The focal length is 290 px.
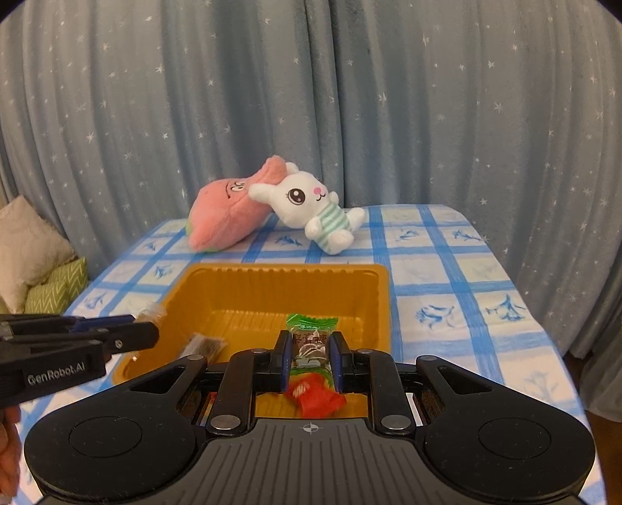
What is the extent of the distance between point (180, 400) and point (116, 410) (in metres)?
0.018

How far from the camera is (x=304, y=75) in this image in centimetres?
52.8

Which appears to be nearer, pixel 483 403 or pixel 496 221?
pixel 483 403

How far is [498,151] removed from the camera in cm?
57.6

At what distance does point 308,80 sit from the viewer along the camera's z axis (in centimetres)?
54.0

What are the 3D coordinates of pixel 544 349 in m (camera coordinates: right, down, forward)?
(0.289, 0.100, 0.264)

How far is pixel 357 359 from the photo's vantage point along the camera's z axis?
0.098 meters

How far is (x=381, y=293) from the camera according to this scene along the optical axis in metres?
0.298

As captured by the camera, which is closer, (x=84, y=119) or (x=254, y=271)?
(x=254, y=271)

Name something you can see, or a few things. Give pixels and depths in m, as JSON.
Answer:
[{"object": "dark-wrapped snack", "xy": [204, 346], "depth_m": 0.316}, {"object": "green-wrapped candy", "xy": [311, 330], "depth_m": 0.139}, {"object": "pink plush", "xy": [229, 218], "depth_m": 0.502}, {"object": "white rabbit plush", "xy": [315, 210], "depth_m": 0.464}, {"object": "orange plastic tray", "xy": [272, 288], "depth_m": 0.369}, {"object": "red snack", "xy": [315, 398], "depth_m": 0.244}]

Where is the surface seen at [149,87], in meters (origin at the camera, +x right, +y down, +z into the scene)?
(-0.433, -0.488, 0.581)

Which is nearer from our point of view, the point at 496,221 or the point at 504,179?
the point at 504,179

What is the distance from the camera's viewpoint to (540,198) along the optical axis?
672 millimetres

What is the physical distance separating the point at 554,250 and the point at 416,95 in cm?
69.2

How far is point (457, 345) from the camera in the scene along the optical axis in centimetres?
30.4

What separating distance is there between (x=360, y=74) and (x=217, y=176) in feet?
1.494

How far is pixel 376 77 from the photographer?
50.3 centimetres

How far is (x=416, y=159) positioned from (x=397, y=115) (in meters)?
0.131
